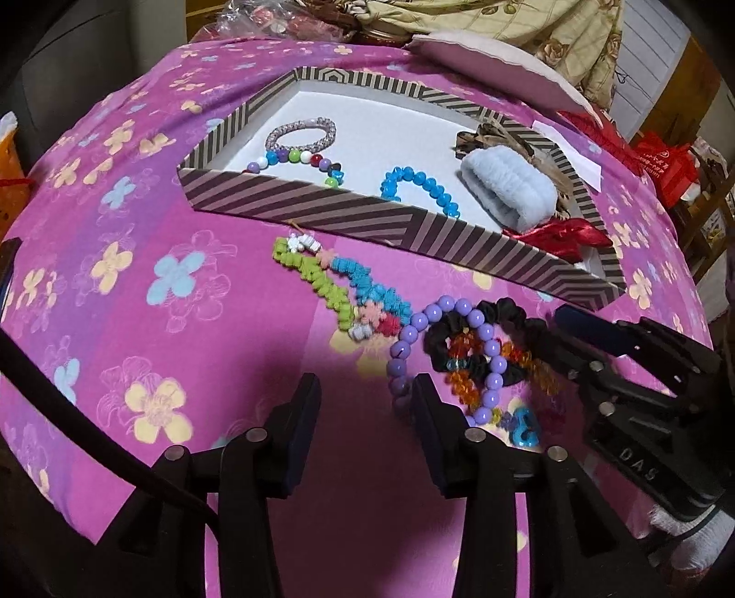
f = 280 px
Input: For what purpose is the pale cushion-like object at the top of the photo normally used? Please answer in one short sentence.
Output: It is normally used to support the head while resting.
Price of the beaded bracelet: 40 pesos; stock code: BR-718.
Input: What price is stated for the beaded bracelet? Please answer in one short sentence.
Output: The stated price of the beaded bracelet is 40 pesos.
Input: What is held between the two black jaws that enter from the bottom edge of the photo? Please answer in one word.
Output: Nothing
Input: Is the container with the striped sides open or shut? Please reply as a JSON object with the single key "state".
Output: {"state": "open"}
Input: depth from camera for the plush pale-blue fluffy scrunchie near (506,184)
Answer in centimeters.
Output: 17.5 cm
